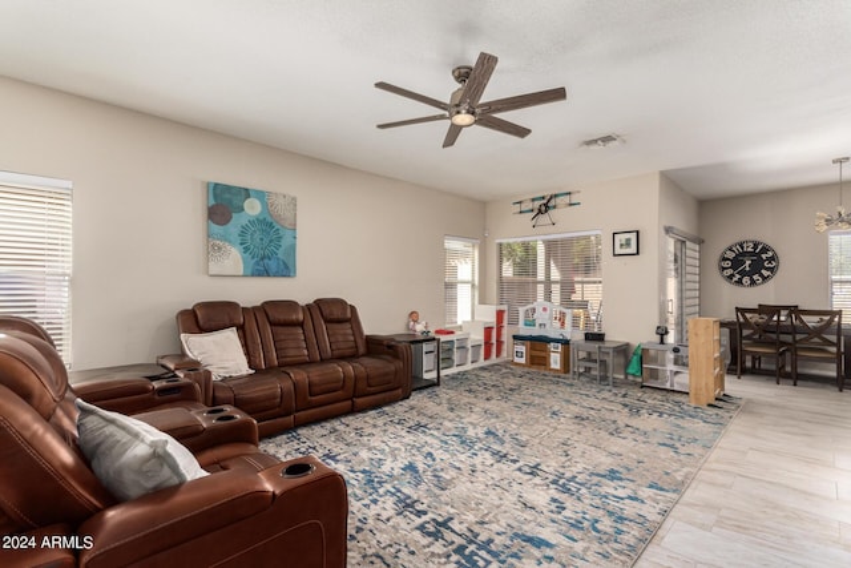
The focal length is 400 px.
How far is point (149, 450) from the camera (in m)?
1.158
